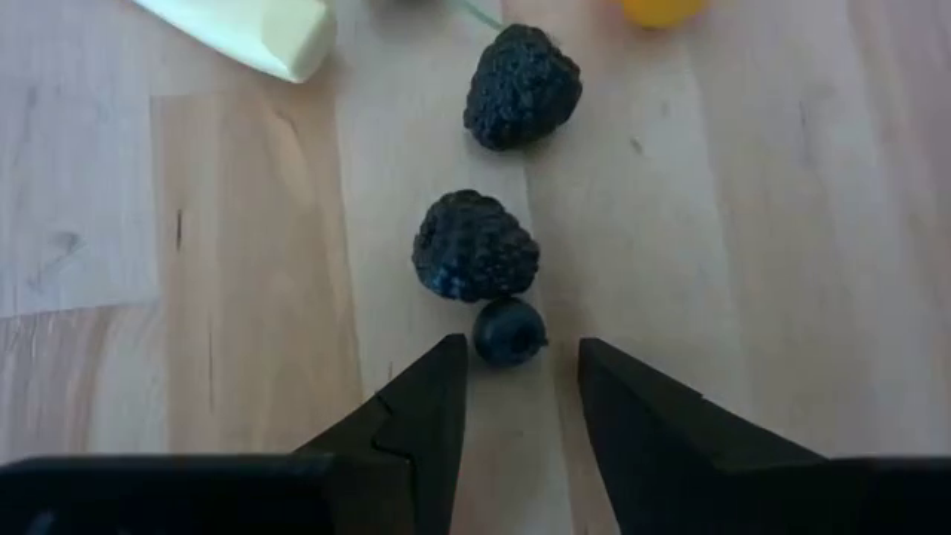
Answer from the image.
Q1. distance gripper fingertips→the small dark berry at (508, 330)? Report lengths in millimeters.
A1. 11

